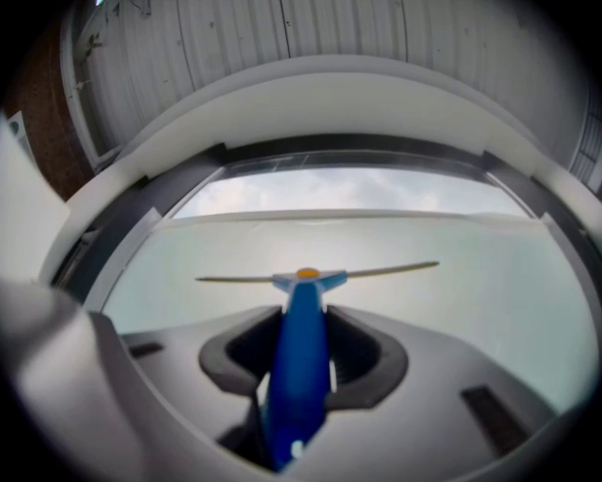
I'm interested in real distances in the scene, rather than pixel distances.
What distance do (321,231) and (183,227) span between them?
0.366 m

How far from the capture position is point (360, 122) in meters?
0.540

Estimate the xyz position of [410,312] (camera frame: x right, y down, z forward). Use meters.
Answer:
(0.135, 0.089, 0.140)

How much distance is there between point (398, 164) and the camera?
0.539 meters

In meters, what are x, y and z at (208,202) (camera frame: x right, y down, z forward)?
(-0.332, -0.135, 0.451)

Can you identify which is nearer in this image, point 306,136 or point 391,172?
point 391,172

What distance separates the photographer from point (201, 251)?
0.847 feet

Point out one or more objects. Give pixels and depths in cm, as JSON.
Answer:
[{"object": "blue handle", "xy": [301, 360], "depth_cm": 6.7}, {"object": "thin pale blade", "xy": [375, 272], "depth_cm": 18.5}]

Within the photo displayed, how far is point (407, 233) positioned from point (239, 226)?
0.331 metres

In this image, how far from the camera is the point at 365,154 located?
0.578 metres

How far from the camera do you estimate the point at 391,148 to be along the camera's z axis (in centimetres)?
55.3

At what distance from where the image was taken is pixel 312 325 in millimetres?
87

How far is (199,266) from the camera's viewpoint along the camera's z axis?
0.765ft

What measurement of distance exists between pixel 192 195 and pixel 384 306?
2.374 ft

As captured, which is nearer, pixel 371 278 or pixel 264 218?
pixel 371 278

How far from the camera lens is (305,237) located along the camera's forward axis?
0.246m

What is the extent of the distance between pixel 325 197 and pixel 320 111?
20.08 inches

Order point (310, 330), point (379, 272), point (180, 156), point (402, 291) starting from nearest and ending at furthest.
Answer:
1. point (310, 330)
2. point (402, 291)
3. point (379, 272)
4. point (180, 156)
